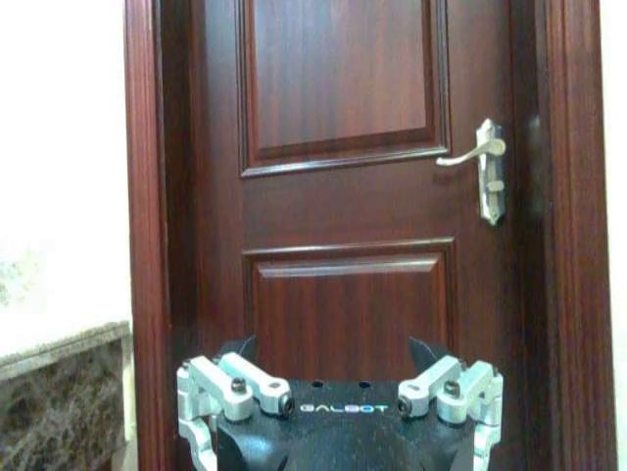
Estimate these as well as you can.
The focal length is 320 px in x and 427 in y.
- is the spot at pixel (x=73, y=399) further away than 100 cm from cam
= No.
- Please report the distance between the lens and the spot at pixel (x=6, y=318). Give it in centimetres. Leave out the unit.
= 62
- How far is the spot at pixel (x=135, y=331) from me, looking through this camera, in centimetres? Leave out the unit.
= 64
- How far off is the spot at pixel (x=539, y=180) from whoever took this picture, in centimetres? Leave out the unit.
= 53
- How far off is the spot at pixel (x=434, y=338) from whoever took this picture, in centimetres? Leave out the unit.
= 63
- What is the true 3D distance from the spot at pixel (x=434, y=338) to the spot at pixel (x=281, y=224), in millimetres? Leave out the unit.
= 364
